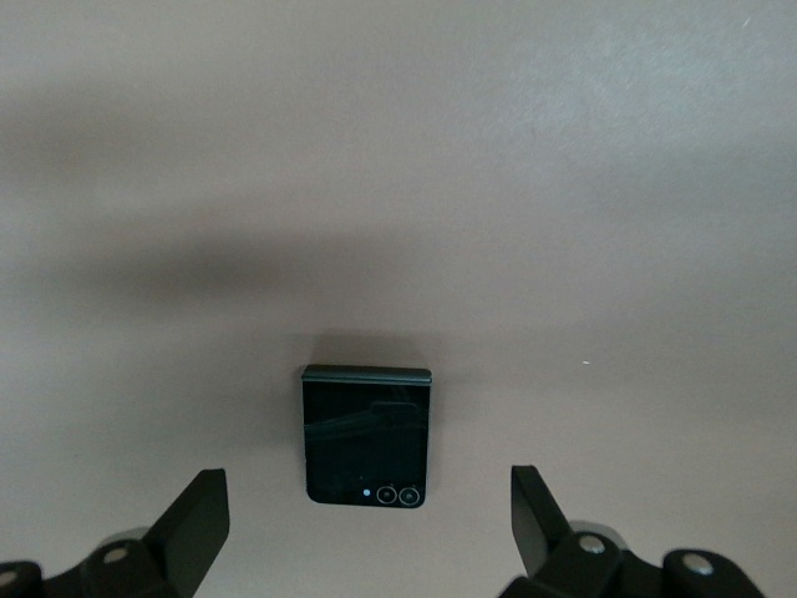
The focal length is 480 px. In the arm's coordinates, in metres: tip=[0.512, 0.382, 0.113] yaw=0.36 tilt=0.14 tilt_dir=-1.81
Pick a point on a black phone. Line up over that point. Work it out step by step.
Black phone: pixel (366, 414)
Where the gripper would land: (395, 361)
Offset right in the picture ≈ -0.015 m
Offset up in the picture ≈ -0.025 m
Picture right, in the arm's axes = (cos(yaw), sin(yaw)) = (cos(0.36), sin(0.36)) = (0.936, 0.352)
Picture up, in the arm's axes = (-sin(yaw), cos(yaw)) = (-0.352, 0.936)
Move = offset right * picture right + offset up * picture up = -0.015 * (0.936, 0.352) + (-0.025) * (-0.352, 0.936) = (-0.005, -0.029) m
Goal = tip + move = (0.512, 0.382) + (-0.005, -0.029) = (0.507, 0.353) m
Length of the move = sqrt((-0.005)^2 + (-0.029)^2) = 0.029 m
Lined up before the move (within 0.02 m)? 0.029 >= 0.02, so no
